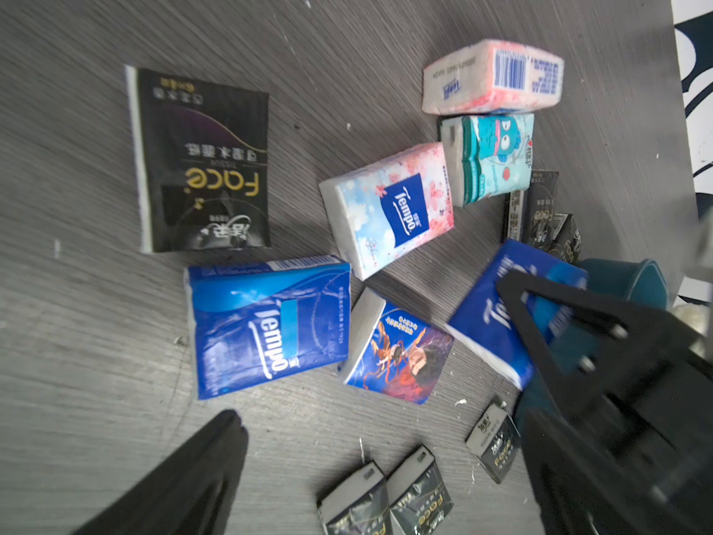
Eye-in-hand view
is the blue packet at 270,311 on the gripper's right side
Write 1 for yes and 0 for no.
0
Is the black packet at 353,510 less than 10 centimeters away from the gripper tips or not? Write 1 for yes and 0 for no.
0
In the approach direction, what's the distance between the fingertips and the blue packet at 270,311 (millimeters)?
49
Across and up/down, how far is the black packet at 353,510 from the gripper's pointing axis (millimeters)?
left: 15, then down: 140
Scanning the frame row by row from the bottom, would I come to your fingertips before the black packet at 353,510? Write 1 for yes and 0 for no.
0
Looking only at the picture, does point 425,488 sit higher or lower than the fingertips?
lower
